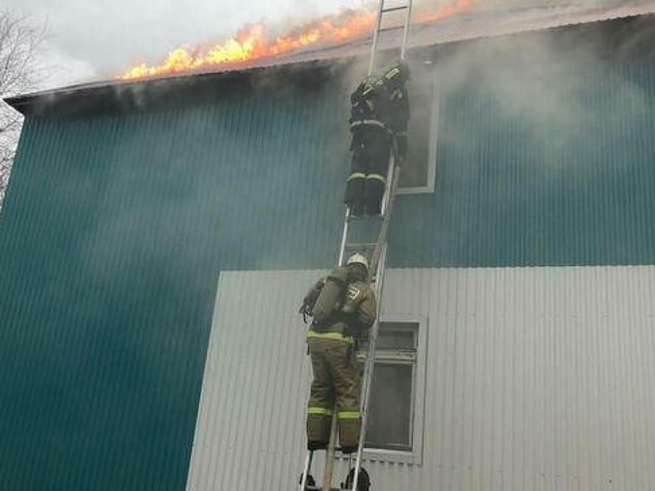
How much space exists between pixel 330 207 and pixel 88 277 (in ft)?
12.0

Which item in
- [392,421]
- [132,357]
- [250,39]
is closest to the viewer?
[392,421]

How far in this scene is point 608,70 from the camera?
287 inches

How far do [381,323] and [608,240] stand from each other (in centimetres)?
249

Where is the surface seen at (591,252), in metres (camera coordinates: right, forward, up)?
(2.70, 6.53, -0.07)

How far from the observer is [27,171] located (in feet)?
32.0

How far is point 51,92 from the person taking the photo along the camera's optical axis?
9.81 m

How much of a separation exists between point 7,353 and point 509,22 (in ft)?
27.1

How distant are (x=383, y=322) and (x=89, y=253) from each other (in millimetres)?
4531

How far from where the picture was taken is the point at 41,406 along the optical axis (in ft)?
27.0

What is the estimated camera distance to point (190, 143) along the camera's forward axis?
9.05 metres

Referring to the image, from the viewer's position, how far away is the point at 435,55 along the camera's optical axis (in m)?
7.98

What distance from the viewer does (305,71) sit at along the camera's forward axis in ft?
27.7

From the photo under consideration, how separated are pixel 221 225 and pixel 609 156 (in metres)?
4.74

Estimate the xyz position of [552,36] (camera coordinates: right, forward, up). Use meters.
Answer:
(2.64, 7.50, 2.45)

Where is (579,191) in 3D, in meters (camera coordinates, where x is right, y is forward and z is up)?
(2.69, 6.84, 0.58)

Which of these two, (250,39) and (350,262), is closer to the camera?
(350,262)

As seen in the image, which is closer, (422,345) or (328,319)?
(328,319)

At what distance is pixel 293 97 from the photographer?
28.4 feet

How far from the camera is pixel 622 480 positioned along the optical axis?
5.67 metres

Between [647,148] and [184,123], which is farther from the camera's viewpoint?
[184,123]

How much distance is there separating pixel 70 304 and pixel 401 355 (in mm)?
4757

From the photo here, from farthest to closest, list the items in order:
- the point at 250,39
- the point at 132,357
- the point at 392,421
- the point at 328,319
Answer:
the point at 250,39
the point at 132,357
the point at 392,421
the point at 328,319
